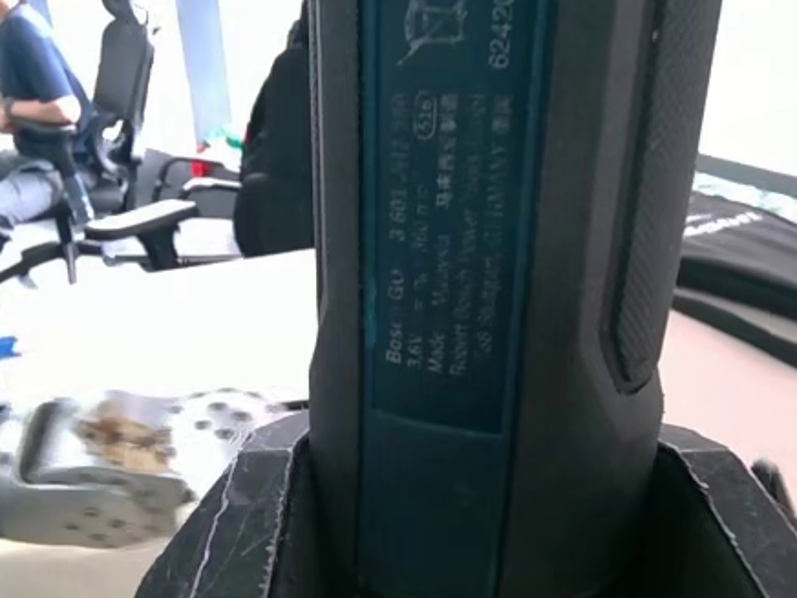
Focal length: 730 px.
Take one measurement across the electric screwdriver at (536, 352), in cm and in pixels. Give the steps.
Actual size ≈ 3.2 cm
Edges: (315, 351), (659, 353)
Size in pixels = √((659 - 315)² + (353 - 351)²) = 344 px
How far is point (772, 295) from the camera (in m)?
0.609
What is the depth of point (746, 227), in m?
0.756
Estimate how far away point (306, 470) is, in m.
0.077
